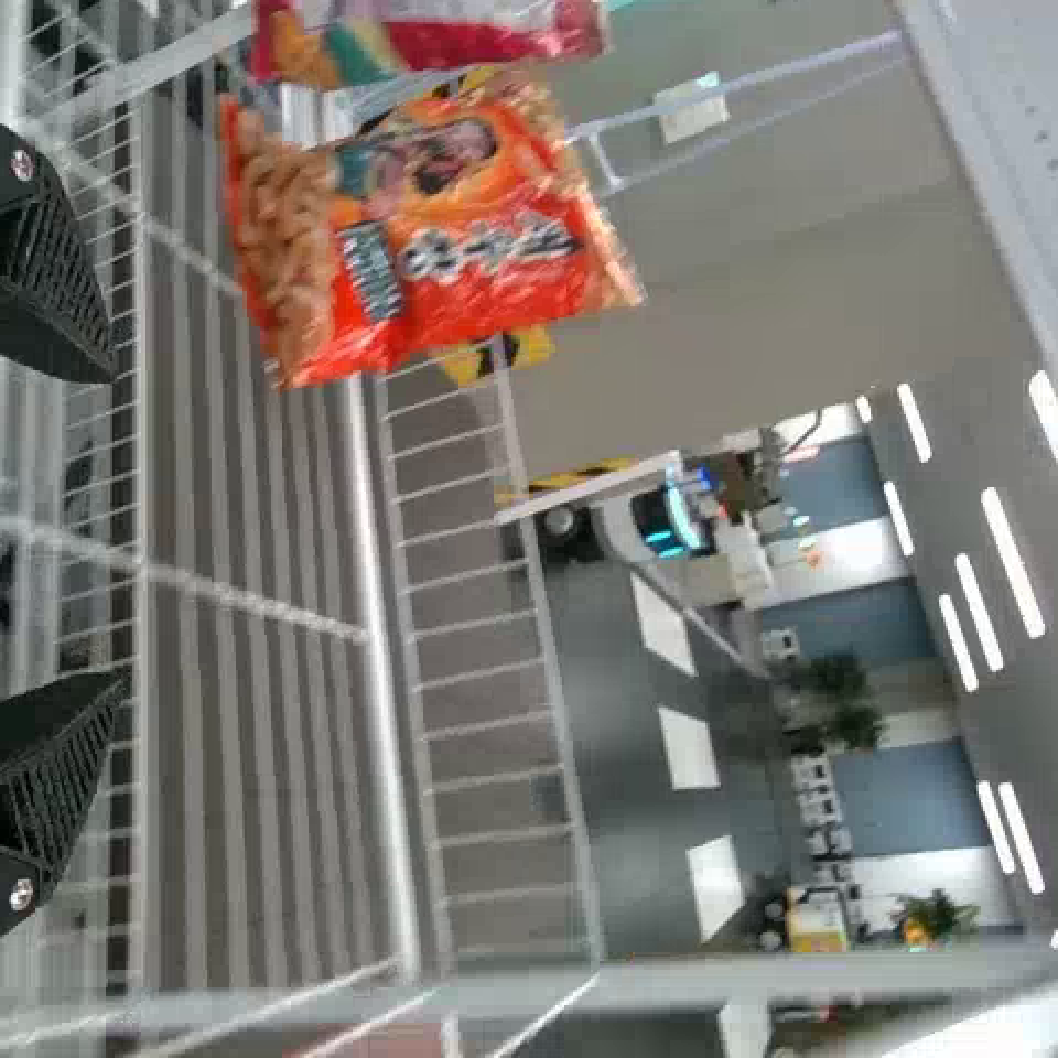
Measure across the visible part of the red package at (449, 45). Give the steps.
Physical span: about 20.8 cm
Edge pixels: (256, 45), (605, 45)
Apparent span = 605 - 256 = 349 px
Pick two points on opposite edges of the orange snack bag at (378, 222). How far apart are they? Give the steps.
Physical span: about 19.4 cm
Edge pixels: (236, 248), (587, 186)
Apparent span = sqrt((587 - 236)^2 + (248 - 186)^2) = 356 px
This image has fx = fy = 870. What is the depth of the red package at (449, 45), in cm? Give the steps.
Distance = focal length * physical span / apparent span = 870 * 20.8 / 349 = 51.9 cm
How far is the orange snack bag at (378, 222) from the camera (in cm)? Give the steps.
Distance = focal length * physical span / apparent span = 870 * 19.4 / 356 = 47.4 cm
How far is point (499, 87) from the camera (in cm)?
49.7
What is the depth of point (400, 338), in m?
0.468
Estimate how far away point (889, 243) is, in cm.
153.6
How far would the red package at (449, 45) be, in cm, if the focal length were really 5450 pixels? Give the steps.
Distance = focal length * physical span / apparent span = 5450 * 20.8 / 349 = 324.8 cm
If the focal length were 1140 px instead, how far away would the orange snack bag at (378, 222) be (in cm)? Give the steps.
Distance = focal length * physical span / apparent span = 1140 * 19.4 / 356 = 62.1 cm
